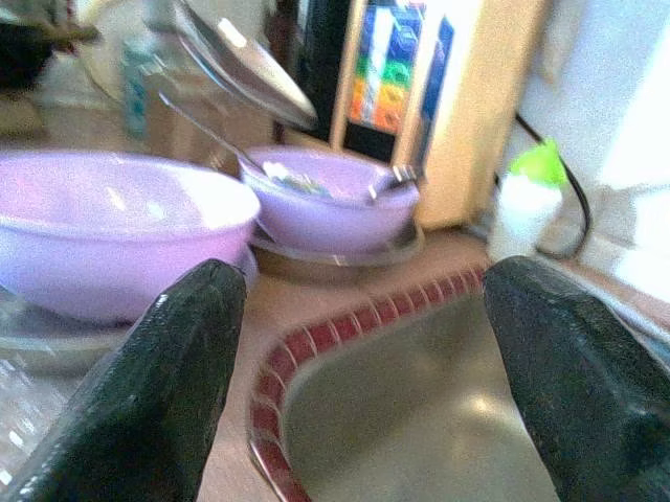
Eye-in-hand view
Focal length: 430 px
the surface at (x=389, y=77) distance from lens (m): 0.385
lens-to-surface at (x=303, y=18) distance (m): 0.456
the surface at (x=379, y=48) → the surface at (x=397, y=287) length (m): 0.223
the surface at (x=223, y=316) distance to camera (m): 0.081
